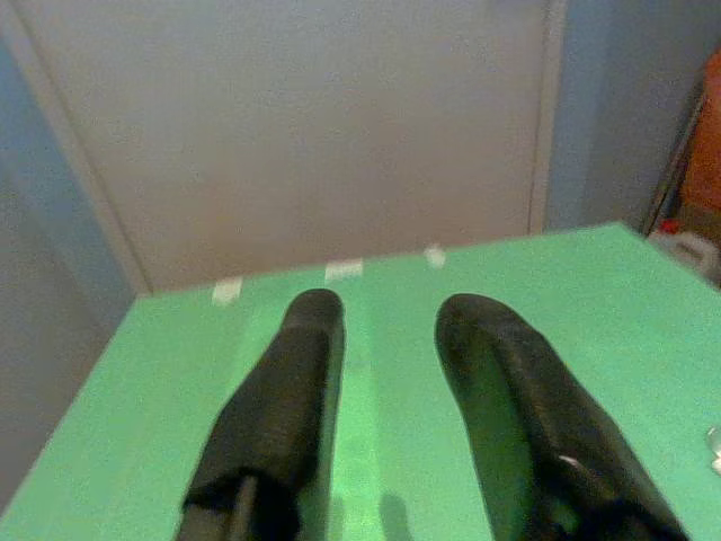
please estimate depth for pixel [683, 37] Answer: 91.7 cm
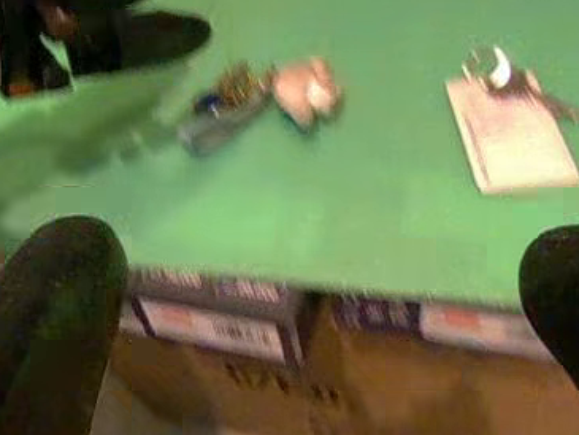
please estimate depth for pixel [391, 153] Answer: 34.4 cm
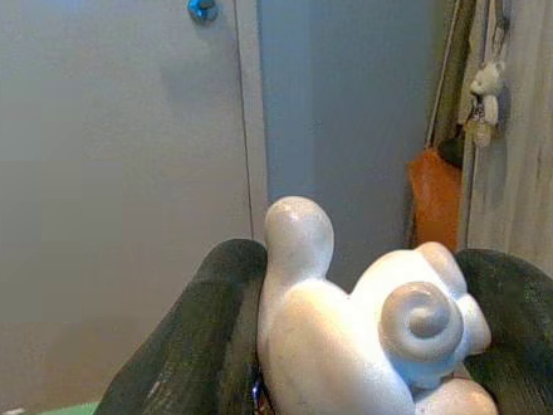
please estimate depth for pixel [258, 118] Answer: 92.1 cm
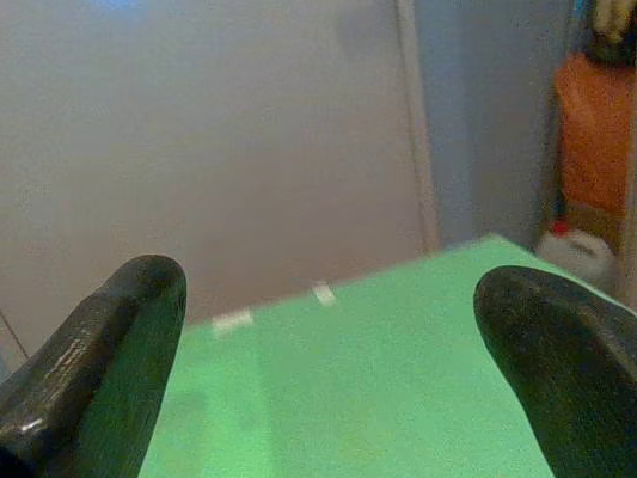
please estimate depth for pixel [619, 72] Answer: 91.6 cm
